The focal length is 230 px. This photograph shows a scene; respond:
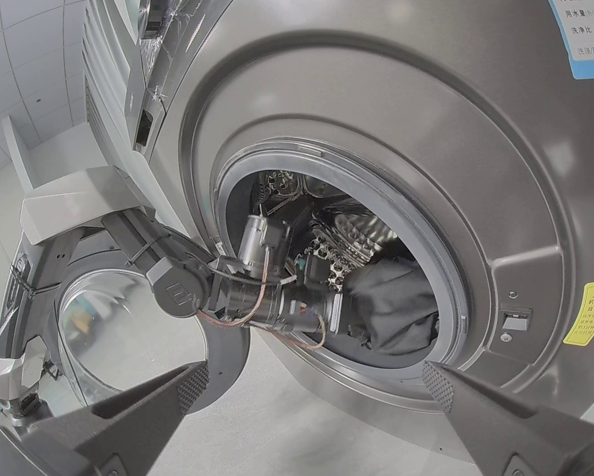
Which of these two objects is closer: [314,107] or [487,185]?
[487,185]

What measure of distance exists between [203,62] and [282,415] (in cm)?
77.7

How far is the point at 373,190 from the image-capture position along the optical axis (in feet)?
0.43

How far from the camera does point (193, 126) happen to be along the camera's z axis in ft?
0.73

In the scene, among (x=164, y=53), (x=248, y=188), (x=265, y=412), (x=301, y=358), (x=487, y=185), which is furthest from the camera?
(x=265, y=412)

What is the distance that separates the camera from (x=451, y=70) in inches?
2.78

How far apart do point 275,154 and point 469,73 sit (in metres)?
0.13

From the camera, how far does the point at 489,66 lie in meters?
0.06

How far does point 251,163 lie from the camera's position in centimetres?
19.1

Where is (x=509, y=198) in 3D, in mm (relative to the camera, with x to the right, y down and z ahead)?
(100, -20, 83)

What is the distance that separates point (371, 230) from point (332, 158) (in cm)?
42.2

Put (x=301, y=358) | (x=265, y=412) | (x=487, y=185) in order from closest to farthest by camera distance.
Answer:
(x=487, y=185) → (x=301, y=358) → (x=265, y=412)

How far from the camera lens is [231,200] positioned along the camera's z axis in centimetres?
26.7

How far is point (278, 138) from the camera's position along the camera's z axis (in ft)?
0.55

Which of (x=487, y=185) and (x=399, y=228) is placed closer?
(x=487, y=185)

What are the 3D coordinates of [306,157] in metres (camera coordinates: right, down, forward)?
(0.006, -0.055, 0.151)

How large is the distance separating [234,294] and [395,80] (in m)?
0.22

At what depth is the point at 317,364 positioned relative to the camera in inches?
15.20

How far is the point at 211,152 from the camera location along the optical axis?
0.778ft

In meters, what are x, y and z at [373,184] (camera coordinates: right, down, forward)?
(0.045, -0.032, 0.131)

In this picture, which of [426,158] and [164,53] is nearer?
[426,158]

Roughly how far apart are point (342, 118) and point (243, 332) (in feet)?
1.29

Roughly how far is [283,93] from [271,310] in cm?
20.2
